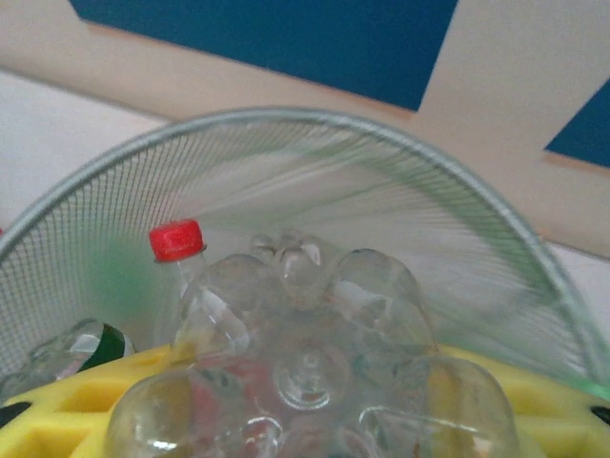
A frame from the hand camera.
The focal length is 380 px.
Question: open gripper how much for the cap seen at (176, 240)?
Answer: 3 cm

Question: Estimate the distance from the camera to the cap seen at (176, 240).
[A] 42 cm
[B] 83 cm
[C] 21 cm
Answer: C

